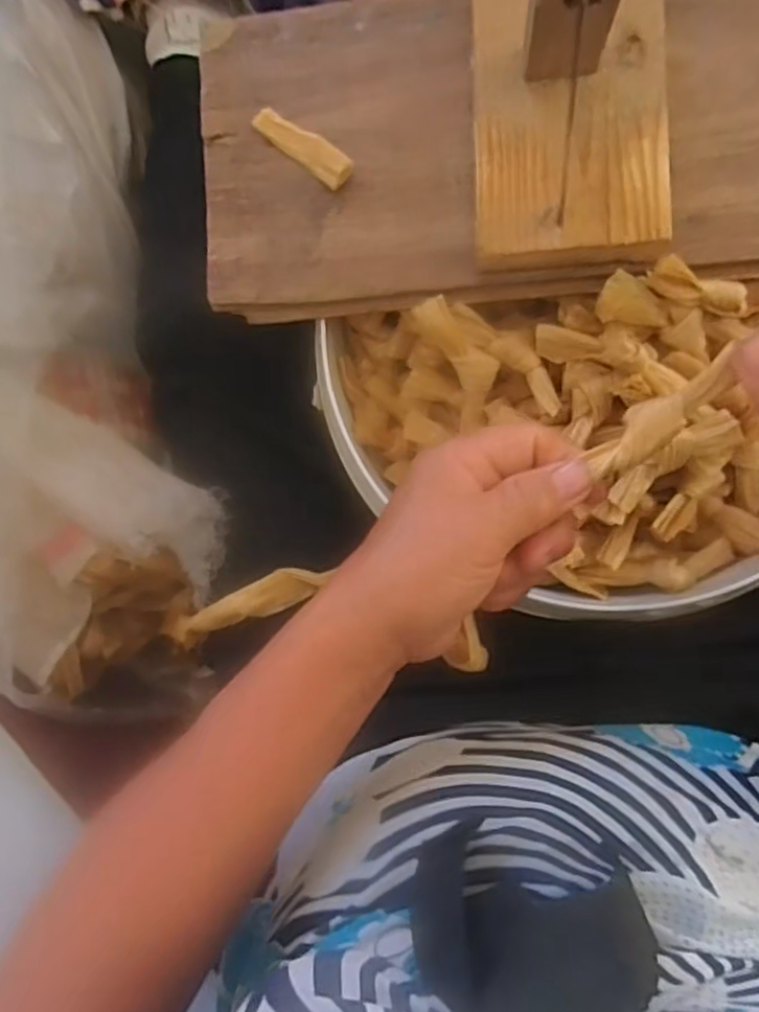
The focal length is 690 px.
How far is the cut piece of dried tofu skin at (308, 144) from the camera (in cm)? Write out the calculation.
Edges: (259, 111), (347, 180)
Real span ≈ 5.8 cm
Span in the image = √((347 - 259)² + (180 - 111)²) = 112 px
Distance = focal length × real span / span in the image = 690 × 5.8 / 112 = 35.7 cm
